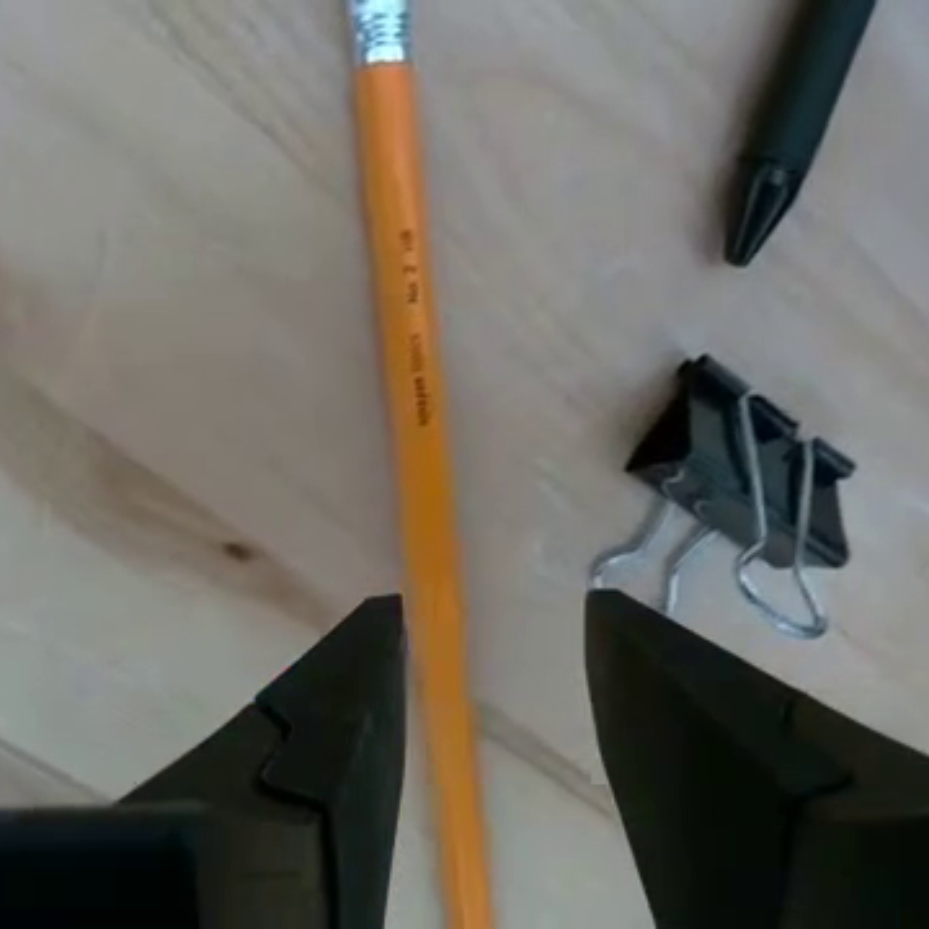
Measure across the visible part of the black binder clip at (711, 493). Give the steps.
Physical size ~ 3.6 cm
Endpoints: (630, 465), (845, 539)
Apparent size = sqrt((845 - 630)**2 + (539 - 465)**2) = 227 px
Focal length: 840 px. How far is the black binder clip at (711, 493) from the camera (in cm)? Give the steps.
Depth = focal length * physical size / apparent size = 840 * 3.6 / 227 = 13.3 cm
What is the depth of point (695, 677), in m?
0.078
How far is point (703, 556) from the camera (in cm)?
13.6
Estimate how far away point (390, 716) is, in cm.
8.5
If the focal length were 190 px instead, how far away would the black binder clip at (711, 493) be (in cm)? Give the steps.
Depth = focal length * physical size / apparent size = 190 * 3.6 / 227 = 3.0 cm
